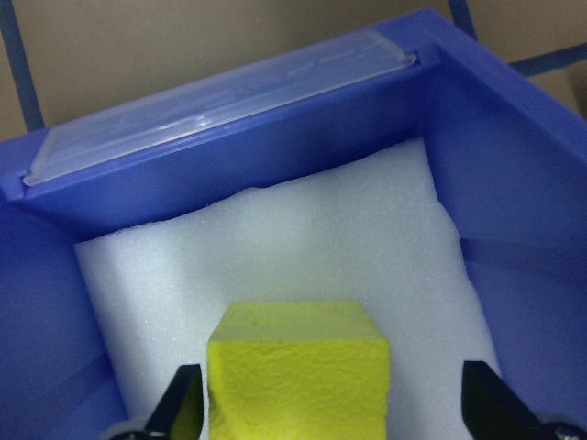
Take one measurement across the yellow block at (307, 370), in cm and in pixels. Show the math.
True size ≈ 5.7 cm
Opposite edges: (207, 370), (389, 370)
Size in the image = 389 - 207 = 182 px
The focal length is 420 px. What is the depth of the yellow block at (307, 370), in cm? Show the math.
Distance = focal length · true size / size in the image = 420 · 5.7 / 182 = 13.2 cm
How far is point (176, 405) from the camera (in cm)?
11.6
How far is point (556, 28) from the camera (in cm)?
21.1
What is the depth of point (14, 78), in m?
0.21
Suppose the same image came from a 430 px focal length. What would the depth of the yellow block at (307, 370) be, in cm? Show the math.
Distance = focal length · true size / size in the image = 430 · 5.7 / 182 = 13.5 cm
